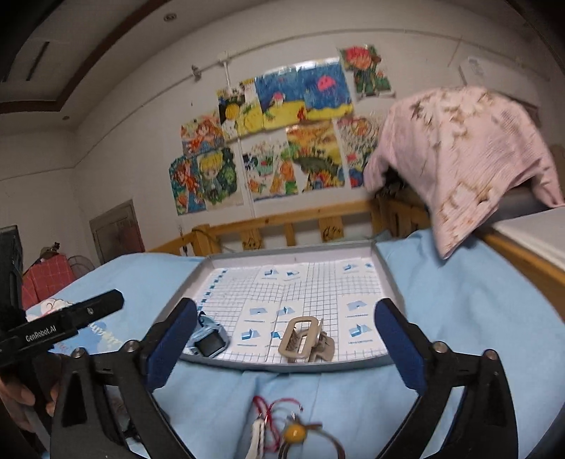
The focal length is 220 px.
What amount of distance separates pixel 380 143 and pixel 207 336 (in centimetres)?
58.5

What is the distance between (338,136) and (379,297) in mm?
962

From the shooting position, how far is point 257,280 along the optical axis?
0.387 meters

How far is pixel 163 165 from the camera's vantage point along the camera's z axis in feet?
4.245

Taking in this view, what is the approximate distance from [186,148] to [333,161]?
90.0cm

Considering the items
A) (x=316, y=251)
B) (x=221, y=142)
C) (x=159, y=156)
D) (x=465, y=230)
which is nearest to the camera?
(x=465, y=230)

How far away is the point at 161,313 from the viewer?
0.303 m

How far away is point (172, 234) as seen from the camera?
1398 mm

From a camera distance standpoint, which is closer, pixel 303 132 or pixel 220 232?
pixel 303 132

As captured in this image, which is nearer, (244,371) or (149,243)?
(244,371)

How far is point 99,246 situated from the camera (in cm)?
169.5

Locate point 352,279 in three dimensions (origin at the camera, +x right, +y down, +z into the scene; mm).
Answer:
(114, 82, 337)

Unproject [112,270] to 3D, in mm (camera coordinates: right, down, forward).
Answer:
(-453, 104, 445)

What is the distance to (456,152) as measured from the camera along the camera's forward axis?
0.276 metres

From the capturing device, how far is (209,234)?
1.256 meters

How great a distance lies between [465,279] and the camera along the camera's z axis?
0.673 ft

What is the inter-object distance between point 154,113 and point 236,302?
1565 millimetres

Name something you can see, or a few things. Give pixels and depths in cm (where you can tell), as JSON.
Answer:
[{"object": "yellow bead", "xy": [295, 432]}, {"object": "pink cloth", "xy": [463, 155], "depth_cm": 26.8}, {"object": "wooden rail", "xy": [282, 219], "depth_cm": 115.5}]
